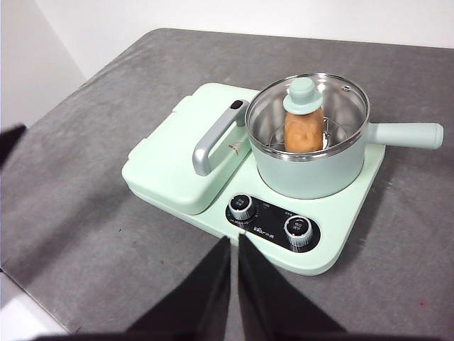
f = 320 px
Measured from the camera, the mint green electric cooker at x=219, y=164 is 18 in away.
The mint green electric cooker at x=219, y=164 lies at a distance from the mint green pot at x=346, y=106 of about 7 in.
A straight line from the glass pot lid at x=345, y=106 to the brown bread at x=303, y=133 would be 3 in long.
